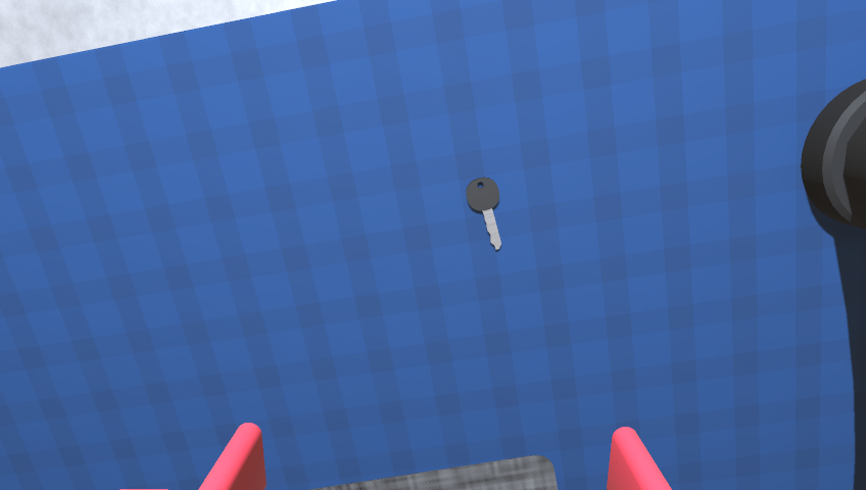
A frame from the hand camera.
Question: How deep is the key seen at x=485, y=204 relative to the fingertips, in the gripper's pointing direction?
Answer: 18.9 cm

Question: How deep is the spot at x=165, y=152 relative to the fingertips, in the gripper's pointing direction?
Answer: 19.7 cm

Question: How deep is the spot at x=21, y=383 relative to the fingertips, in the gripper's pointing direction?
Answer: 19.9 cm

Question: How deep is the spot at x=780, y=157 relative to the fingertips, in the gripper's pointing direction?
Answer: 18.9 cm

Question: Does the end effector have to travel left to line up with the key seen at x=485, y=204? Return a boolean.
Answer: false

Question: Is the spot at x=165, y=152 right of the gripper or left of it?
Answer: left

